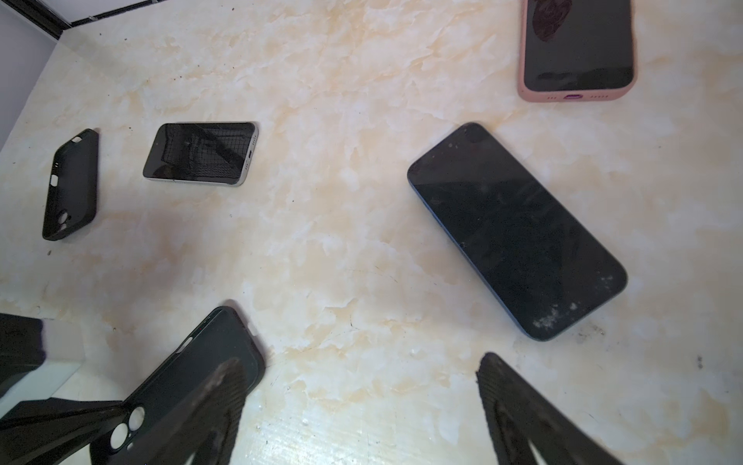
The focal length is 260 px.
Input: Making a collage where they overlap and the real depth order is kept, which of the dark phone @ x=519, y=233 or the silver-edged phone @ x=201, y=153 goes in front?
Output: The dark phone.
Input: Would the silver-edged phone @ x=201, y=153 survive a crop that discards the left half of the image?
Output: No.
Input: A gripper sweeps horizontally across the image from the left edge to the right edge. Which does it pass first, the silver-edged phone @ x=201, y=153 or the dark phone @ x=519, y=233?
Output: The silver-edged phone.
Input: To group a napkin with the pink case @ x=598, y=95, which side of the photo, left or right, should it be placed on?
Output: Right.
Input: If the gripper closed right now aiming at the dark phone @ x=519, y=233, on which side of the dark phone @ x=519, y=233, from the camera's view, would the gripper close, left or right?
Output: Left.
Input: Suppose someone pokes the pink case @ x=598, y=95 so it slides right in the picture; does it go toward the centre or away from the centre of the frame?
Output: Away from the centre.
